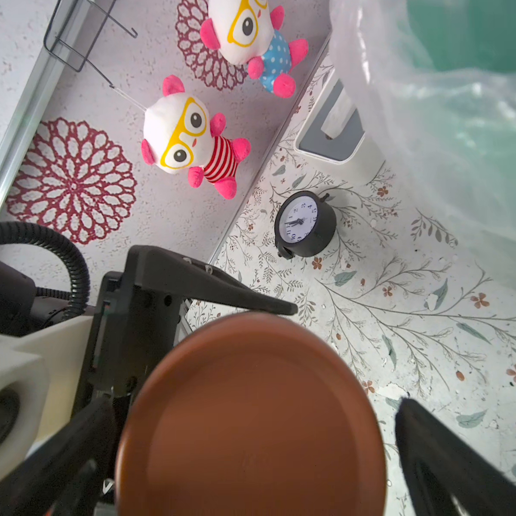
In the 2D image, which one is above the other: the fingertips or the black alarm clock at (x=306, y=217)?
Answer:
In the 2D image, the black alarm clock at (x=306, y=217) is above the fingertips.
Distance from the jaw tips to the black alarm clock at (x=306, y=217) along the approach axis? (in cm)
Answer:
Measured along the approach axis, the fingertips are short of the black alarm clock at (x=306, y=217) by 33.1 centimeters.
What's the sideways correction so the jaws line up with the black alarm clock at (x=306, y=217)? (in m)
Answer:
The lateral shift required before the jaws line up with the black alarm clock at (x=306, y=217) is 0.070 meters to the right.
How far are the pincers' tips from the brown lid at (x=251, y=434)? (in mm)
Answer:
The brown lid at (x=251, y=434) is located 12 millimeters from the end effector's fingertips.
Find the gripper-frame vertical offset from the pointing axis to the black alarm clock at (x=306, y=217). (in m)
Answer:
The gripper's vertical error to the black alarm clock at (x=306, y=217), expressed in its own frame, is 0.056 meters down.
